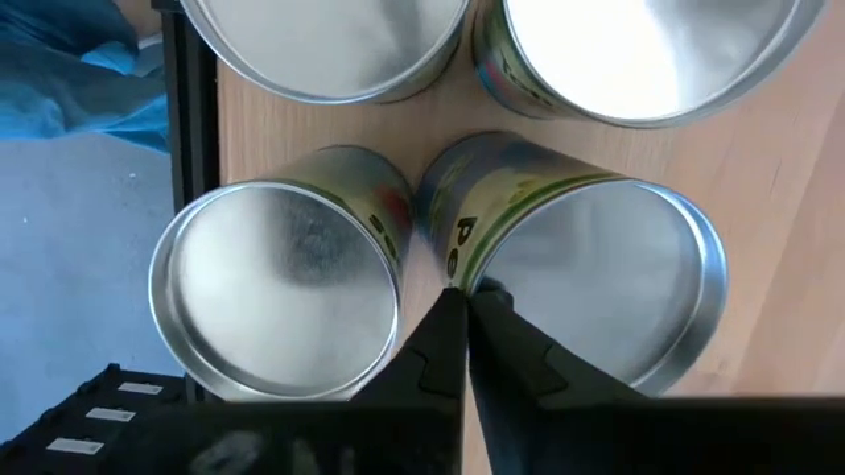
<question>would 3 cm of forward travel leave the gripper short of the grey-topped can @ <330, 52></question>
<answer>no</answer>
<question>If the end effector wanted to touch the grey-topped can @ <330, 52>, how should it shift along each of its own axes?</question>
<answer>left: 1.3 in / up: 2.4 in / forward: 0.5 in</answer>
